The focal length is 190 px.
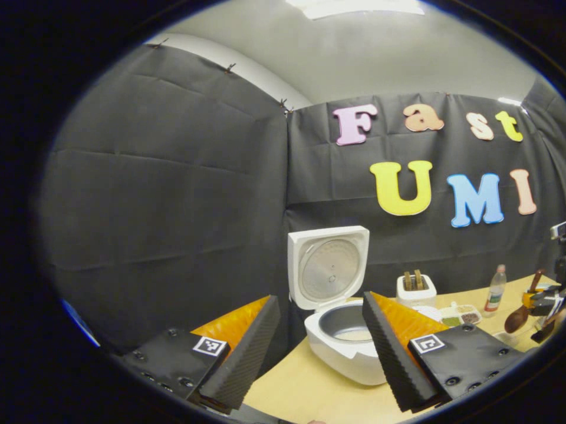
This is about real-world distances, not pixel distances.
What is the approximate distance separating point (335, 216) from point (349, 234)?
1.746 ft

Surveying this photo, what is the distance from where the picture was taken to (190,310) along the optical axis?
623 mm

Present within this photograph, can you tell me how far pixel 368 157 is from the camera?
940mm

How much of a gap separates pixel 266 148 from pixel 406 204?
905 millimetres

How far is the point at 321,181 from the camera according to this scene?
1.089m

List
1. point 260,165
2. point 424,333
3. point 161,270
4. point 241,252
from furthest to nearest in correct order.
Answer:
point 260,165 > point 241,252 > point 161,270 > point 424,333

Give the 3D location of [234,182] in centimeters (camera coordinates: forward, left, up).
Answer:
(93.4, 25.3, 16.7)

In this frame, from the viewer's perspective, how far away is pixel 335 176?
1.042 meters

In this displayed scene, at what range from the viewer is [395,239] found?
81.7cm

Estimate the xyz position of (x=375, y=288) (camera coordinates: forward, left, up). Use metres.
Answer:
(0.842, -0.481, -0.472)

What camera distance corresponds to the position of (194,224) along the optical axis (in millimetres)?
740

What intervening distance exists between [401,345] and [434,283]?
0.999 meters

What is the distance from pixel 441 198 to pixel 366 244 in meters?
0.601

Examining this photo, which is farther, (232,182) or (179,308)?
(232,182)

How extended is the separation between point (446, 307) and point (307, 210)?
93.5 cm

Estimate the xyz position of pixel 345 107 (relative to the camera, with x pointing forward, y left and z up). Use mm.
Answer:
(1072, -399, 838)

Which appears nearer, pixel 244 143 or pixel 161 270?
pixel 161 270

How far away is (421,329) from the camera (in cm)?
6.4

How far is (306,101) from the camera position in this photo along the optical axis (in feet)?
9.109

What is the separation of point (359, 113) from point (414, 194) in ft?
2.345

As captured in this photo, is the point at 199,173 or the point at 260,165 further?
the point at 260,165

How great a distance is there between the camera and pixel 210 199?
81.9 centimetres

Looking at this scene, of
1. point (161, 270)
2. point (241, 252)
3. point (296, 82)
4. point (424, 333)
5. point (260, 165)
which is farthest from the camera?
point (296, 82)
